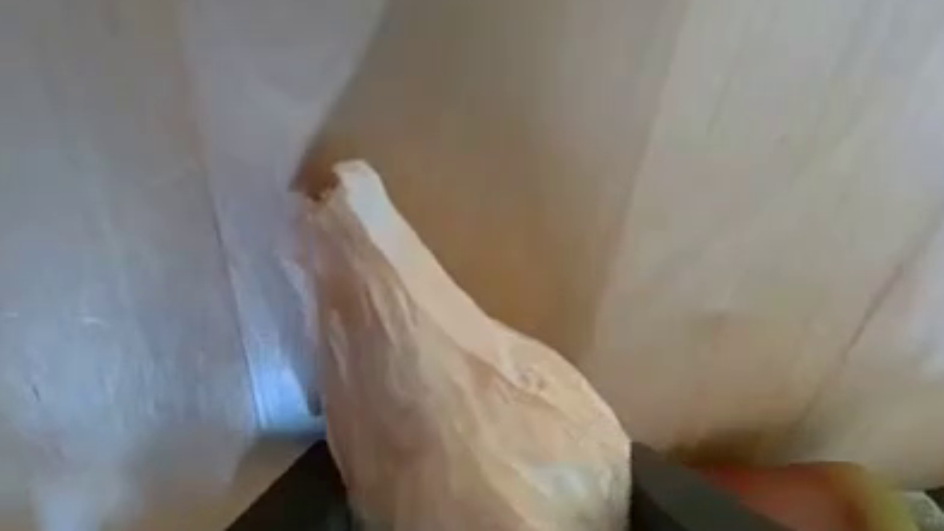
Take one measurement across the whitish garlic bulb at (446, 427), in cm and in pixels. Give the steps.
Actual span ~ 3.3 cm
Endpoints: (330, 444), (606, 405)
Span in pixels = sqrt((606 - 330)**2 + (444 - 405)**2) = 279 px
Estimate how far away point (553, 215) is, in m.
0.09
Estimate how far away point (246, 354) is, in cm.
9.8
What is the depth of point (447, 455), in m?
0.08
